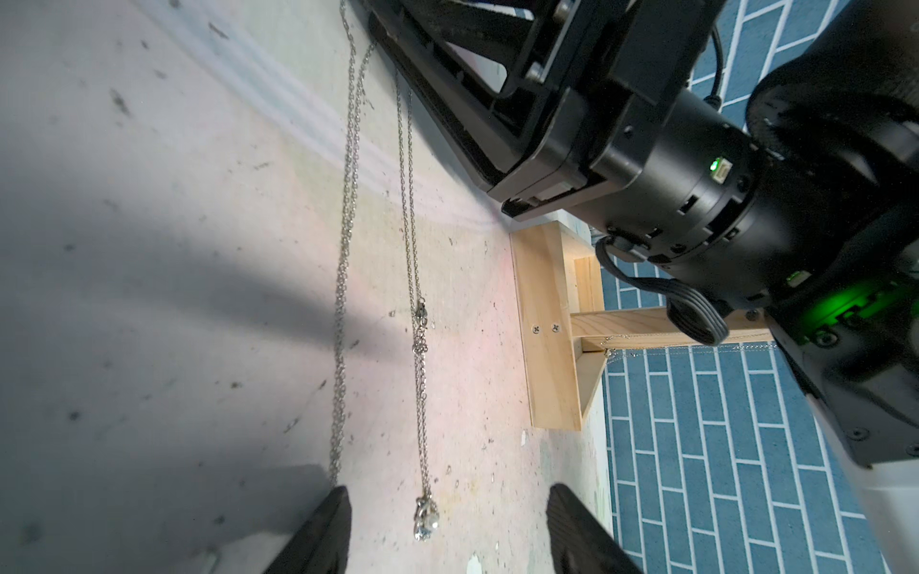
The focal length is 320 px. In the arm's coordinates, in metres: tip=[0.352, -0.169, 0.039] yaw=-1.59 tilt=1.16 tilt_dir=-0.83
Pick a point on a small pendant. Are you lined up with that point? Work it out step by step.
Small pendant: pixel (426, 511)
Going straight down, the gripper lands at: (370, 474)
Error right in the picture ≈ 0.034 m
Error up in the picture ≈ -0.020 m
Picture right, in the arm's axes = (cos(yaw), sin(yaw)) = (cos(-1.59), sin(-1.59)) = (-0.019, -1.000)
Picture up, in the arm's axes = (-sin(yaw), cos(yaw)) = (1.000, -0.019)
Move = error right · picture right + error up · picture up = 0.034 · (-0.019, -1.000) + (-0.020) · (1.000, -0.019) = (-0.021, -0.034) m
Goal = tip + move = (0.352, -0.169) + (-0.021, -0.034) = (0.331, -0.203) m
Length of the move = √((-0.021)² + (-0.034)²) = 0.040 m
Lined up (within 0.02 m)? 0.040 ≥ 0.02, so no
